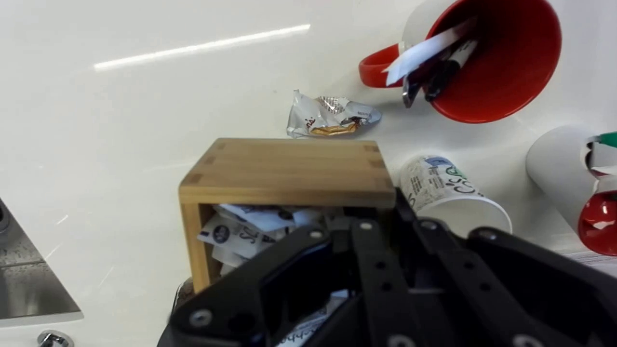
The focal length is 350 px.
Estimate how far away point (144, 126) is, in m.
0.391
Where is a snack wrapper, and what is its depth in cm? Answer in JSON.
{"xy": [326, 116], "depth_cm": 34.5}
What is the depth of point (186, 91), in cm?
36.9
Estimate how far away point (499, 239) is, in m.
0.117
